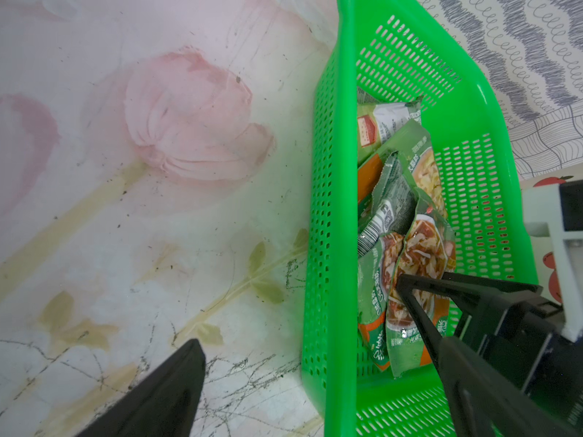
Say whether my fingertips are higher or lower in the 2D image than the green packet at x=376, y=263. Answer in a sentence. The fingertips are lower in the 2D image.
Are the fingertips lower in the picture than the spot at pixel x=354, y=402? No.
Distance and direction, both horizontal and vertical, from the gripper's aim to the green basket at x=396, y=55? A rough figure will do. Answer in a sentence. In the plane normal to the approach direction, the tool must move to align with the green basket at x=396, y=55 by 8 cm right and 11 cm up.
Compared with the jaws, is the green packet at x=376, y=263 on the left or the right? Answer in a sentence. Aligning the TCP with the green packet at x=376, y=263 requires a shift to the right.
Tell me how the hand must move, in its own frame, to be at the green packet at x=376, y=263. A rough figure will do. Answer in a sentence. In the end effector's own frame, reaching the green packet at x=376, y=263 takes a move of 4 cm right, 3 cm down and 9 cm forward.
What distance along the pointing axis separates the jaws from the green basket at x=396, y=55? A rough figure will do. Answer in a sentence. The forward offset of the green basket at x=396, y=55 from the gripper's fingertips along the tool axis is 25 cm.
